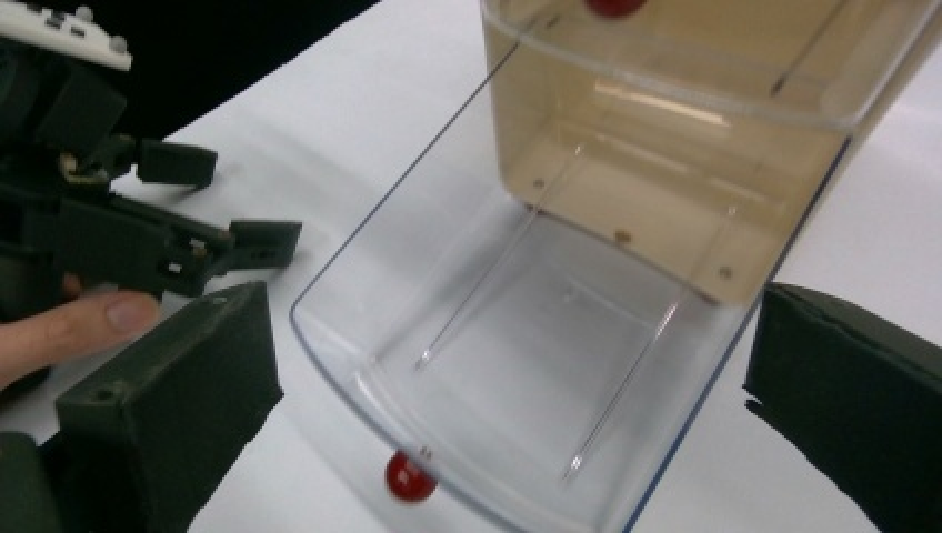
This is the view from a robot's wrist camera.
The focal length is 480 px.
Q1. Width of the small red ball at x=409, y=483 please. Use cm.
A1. It's about 1.5 cm across.

